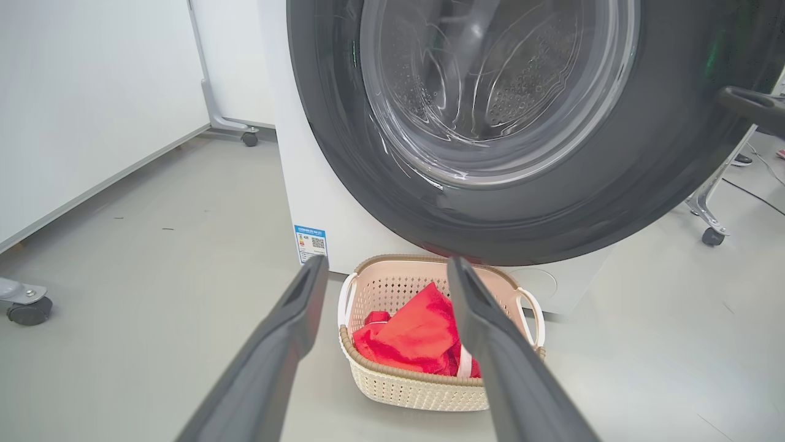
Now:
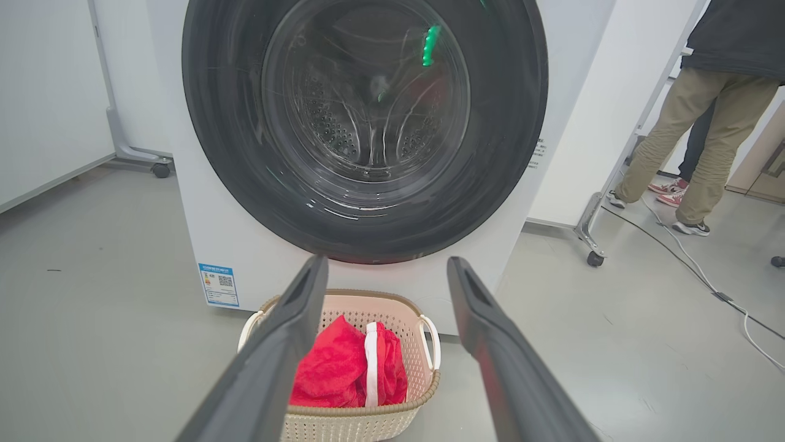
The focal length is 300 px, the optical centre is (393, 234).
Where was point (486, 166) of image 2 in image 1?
[617, 117]
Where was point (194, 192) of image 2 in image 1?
[291, 155]
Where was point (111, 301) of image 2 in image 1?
[219, 258]
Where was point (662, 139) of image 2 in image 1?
out of view
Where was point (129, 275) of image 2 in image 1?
[232, 235]
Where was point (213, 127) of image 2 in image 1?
[313, 86]
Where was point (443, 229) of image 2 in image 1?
[554, 194]
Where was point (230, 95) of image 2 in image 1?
[329, 49]
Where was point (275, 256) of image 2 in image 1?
[364, 220]
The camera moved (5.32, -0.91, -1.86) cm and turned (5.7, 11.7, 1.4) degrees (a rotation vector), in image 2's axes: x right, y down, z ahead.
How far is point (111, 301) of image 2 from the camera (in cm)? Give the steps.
Same point in image 1: (219, 258)
Lens distortion: too large to triangulate
Depth by eye ≈ 50.2 cm
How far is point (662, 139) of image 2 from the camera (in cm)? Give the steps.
Same point in image 1: out of view, so can't triangulate
Depth by eye ≈ 138.7 cm
